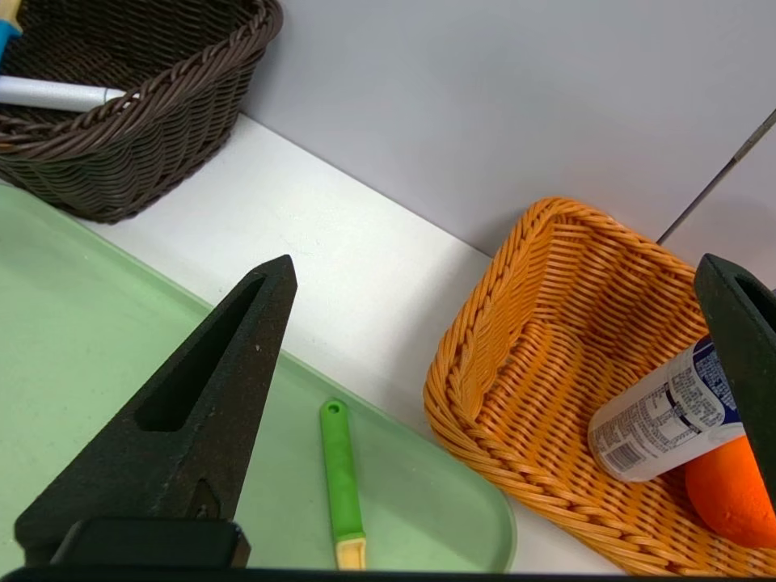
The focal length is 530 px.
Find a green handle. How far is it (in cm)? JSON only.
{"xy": [341, 478], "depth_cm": 27.4}
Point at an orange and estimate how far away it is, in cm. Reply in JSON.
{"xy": [729, 498], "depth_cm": 28.3}
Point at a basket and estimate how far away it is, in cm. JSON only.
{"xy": [578, 316], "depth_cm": 37.7}
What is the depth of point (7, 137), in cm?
23.3
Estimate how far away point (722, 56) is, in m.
0.258
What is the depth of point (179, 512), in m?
0.065
